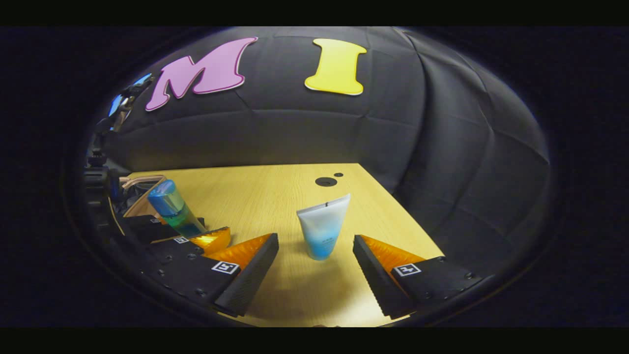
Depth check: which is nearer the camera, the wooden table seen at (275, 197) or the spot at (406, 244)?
The spot at (406, 244) is nearer.
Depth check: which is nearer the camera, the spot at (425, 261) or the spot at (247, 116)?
The spot at (425, 261) is nearer.
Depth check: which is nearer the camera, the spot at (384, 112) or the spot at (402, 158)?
The spot at (384, 112) is nearer.
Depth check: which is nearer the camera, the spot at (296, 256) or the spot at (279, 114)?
The spot at (296, 256) is nearer.
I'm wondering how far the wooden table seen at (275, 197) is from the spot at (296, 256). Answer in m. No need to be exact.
It comes to 0.16 meters.
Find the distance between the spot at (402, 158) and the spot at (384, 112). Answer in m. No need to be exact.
My estimate is 0.25 meters.
